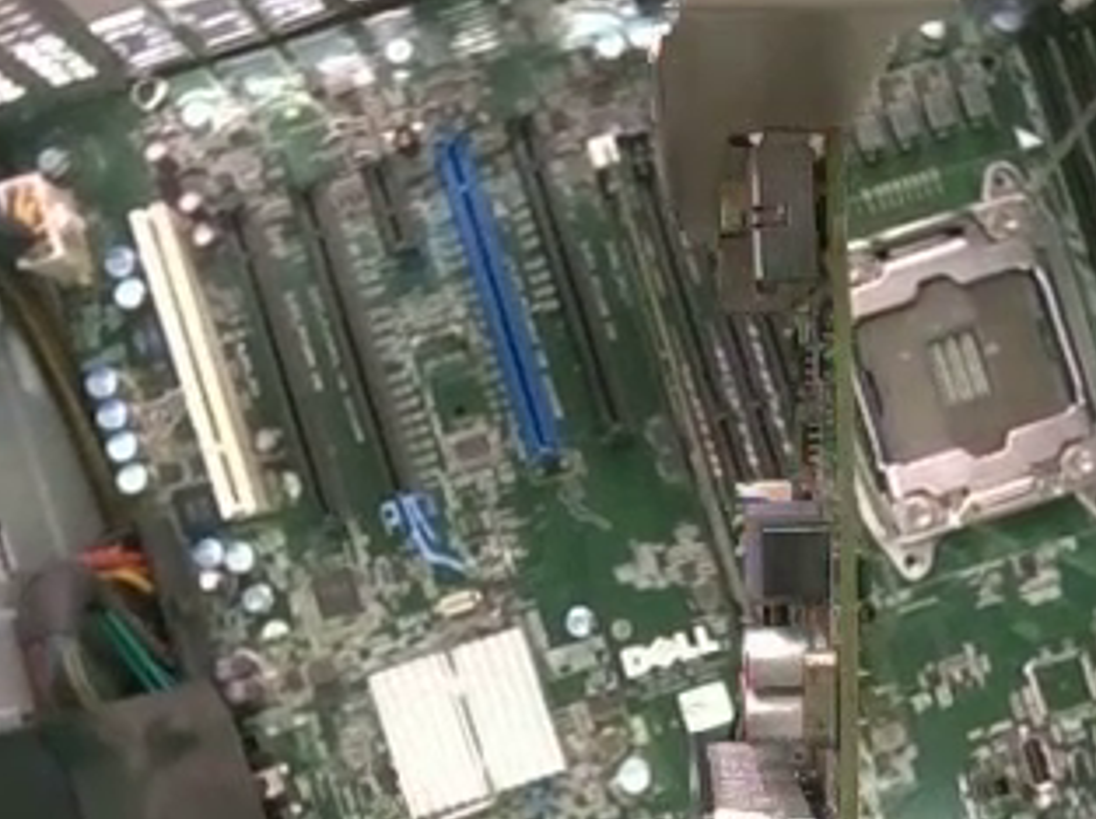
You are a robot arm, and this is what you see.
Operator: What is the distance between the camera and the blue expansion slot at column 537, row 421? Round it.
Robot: around 15 inches
